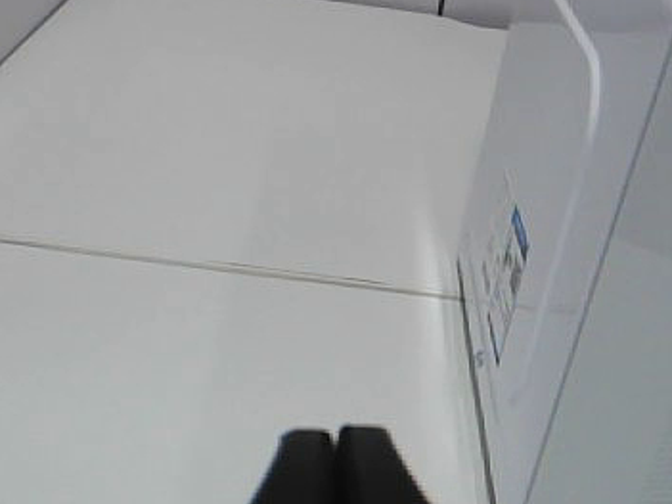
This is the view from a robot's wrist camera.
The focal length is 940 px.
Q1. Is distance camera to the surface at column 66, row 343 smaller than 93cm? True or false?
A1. true

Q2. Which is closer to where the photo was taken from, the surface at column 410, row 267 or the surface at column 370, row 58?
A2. the surface at column 410, row 267

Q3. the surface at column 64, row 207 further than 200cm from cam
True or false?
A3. false

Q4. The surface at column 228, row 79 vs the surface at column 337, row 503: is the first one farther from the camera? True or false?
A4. true

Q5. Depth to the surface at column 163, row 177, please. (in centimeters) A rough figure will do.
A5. 67cm

